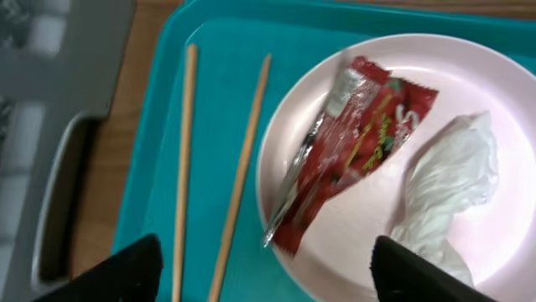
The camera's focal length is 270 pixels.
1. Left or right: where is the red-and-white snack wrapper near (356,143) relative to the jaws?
right
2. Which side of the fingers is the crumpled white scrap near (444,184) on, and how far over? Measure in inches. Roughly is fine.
4 to the right
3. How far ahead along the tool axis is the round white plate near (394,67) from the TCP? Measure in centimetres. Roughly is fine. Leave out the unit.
11
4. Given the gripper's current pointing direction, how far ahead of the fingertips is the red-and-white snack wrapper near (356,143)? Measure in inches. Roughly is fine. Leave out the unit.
3
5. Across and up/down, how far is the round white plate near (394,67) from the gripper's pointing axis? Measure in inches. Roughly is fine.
3 to the right / 2 up
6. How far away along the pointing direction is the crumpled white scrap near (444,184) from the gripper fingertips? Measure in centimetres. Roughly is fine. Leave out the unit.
7
